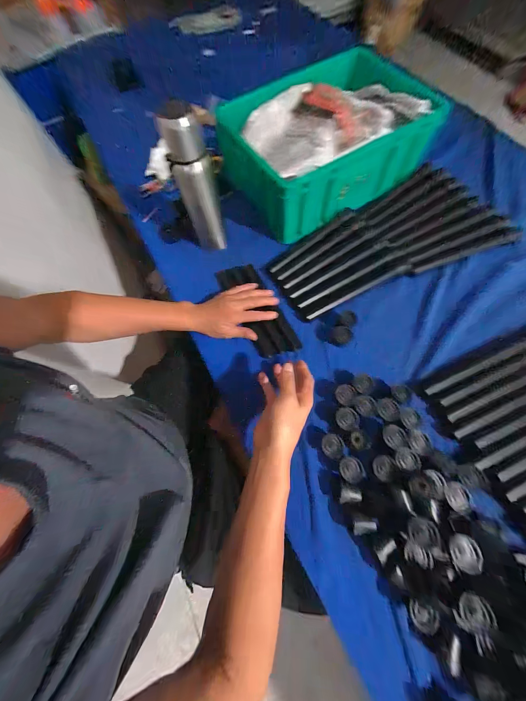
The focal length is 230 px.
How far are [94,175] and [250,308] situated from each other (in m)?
0.997

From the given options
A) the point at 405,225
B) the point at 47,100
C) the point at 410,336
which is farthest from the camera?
the point at 47,100

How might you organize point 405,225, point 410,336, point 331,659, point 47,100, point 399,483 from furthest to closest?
point 331,659 → point 47,100 → point 405,225 → point 410,336 → point 399,483

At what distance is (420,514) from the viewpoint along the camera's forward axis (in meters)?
0.323

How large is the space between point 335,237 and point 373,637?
0.679m

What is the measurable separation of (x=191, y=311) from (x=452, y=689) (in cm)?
62.4

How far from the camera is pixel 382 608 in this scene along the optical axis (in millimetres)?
319

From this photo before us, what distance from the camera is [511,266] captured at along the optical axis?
1.550 feet

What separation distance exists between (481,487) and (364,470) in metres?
0.170

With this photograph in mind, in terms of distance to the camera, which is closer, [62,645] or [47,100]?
[62,645]

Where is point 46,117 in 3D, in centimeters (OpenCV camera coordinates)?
(-77.1, -83.3, 82.3)

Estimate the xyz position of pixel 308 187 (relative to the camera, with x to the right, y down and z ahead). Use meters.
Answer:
(0.085, -0.303, 0.428)

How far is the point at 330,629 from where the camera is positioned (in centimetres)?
97.5

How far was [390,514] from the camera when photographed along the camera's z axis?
335 mm

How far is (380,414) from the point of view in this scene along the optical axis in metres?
0.384

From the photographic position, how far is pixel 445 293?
1.532ft

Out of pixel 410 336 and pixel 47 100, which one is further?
pixel 47 100

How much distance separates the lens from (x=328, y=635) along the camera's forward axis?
96.6 centimetres

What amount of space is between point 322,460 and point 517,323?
455mm

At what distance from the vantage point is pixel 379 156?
17.70 inches

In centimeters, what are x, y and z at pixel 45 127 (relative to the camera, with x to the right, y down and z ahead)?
(-79.6, -82.0, 84.6)

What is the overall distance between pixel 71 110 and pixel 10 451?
1196 millimetres

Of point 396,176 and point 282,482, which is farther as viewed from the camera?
point 396,176
